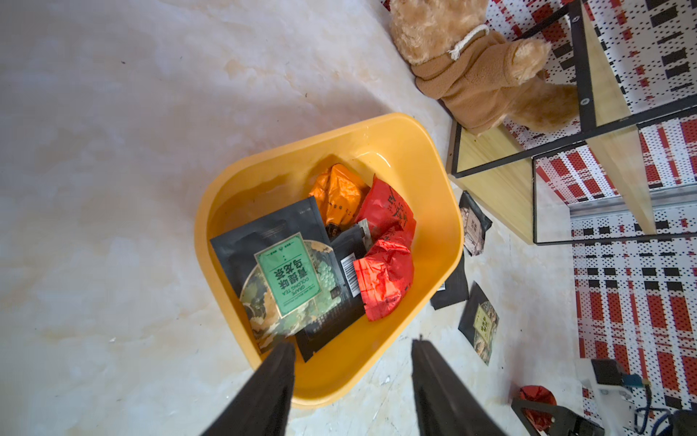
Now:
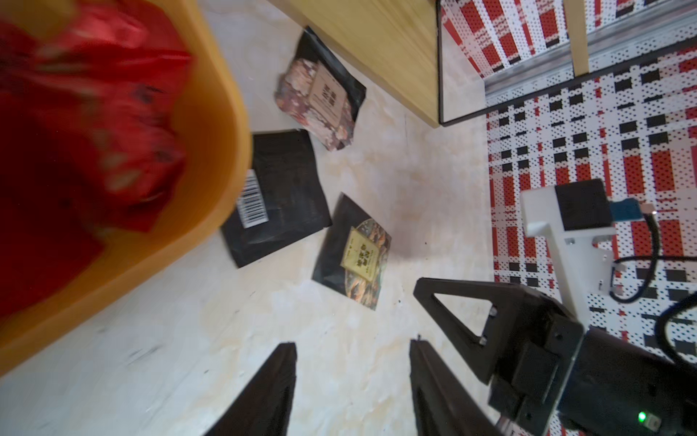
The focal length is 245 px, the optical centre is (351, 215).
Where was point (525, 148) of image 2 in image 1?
[613, 270]
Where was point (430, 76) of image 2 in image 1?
[528, 210]
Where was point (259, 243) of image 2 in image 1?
[441, 300]
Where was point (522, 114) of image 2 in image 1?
[607, 240]
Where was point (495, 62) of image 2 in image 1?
[580, 195]
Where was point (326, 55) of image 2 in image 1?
[473, 204]
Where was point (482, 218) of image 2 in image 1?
[568, 325]
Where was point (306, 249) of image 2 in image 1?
[456, 310]
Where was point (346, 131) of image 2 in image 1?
[480, 245]
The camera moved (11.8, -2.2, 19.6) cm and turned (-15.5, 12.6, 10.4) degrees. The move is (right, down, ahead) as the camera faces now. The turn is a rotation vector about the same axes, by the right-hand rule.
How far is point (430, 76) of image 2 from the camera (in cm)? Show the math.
Same point in image 1: (528, 210)
Lens distortion: small, but non-square pixels can throw off triangulation
Estimated depth: about 35.9 cm
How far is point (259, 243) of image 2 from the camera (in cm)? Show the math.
Same point in image 1: (441, 300)
Lens distortion: small
With the camera's turn undone = (441, 300) rotated by (15.5, -12.6, -10.4) degrees = (388, 217)
Shift in x = 388 - 259 = 129 px
Pixels from centre = 388 - 351 = 37 px
Depth = (focal length * move right - pixels from centre * move ahead) / shift = (245 * 11.8 - 37 * 19.6) / 129 = (2891 - 725.2) / 129 = 2165.8 / 129 = 16.8 cm
